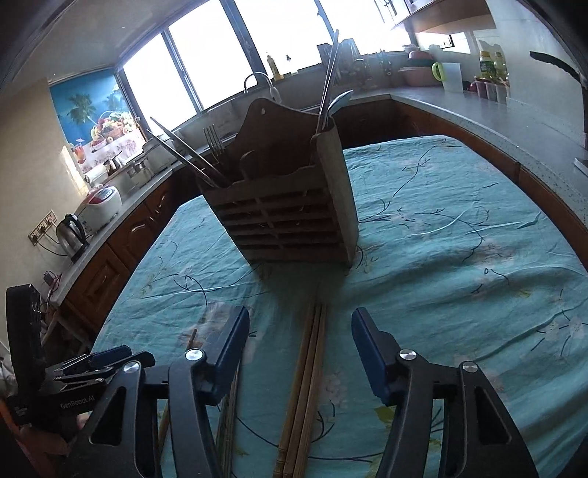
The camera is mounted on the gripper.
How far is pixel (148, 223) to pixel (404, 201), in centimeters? 129.5 centimeters.
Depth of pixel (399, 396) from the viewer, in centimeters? 6.0 centimeters.
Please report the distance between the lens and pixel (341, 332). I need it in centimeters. 18.4 centimeters.
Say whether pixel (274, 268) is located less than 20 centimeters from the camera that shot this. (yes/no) No.
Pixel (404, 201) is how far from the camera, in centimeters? 28.4 centimeters.
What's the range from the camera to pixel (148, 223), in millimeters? 1089 millimeters.
